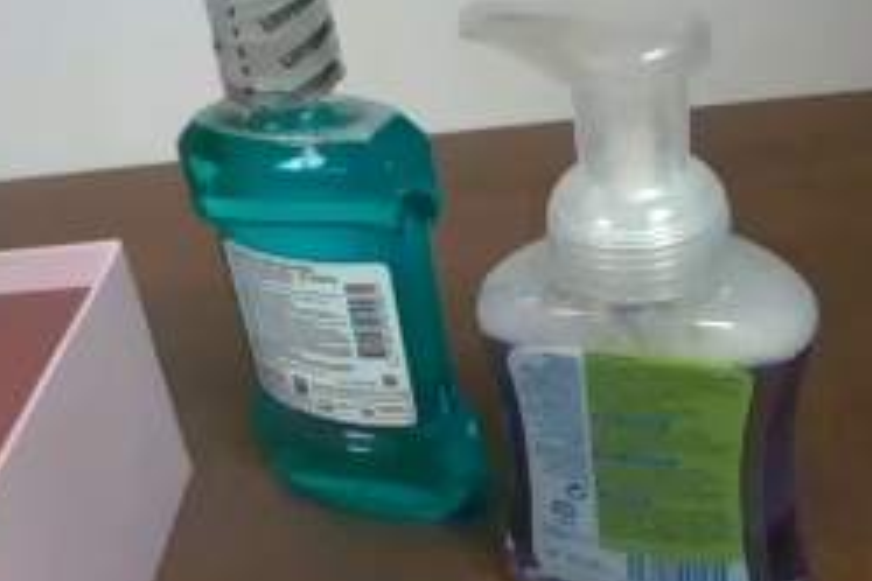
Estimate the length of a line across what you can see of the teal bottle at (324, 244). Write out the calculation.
Actual size ≈ 6.5 cm
Endpoints: (230, 271), (439, 212)
Size in pixels = √((439 - 230)² + (271 - 212)²) = 217 px
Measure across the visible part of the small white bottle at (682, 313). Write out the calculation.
Actual size ≈ 7.8 cm
Endpoints: (485, 326), (814, 306)
Size in pixels = √((814 - 485)² + (326 - 306)²) = 330 px
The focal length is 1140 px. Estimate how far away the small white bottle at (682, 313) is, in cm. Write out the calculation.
Distance = focal length × actual size / size in pixels = 1140 × 7.8 / 330 = 26.9 cm
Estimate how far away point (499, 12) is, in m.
0.586
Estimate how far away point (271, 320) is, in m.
0.335
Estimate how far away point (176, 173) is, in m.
0.628
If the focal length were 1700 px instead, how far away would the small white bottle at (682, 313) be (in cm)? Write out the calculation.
Distance = focal length × actual size / size in pixels = 1700 × 7.8 / 330 = 40.2 cm
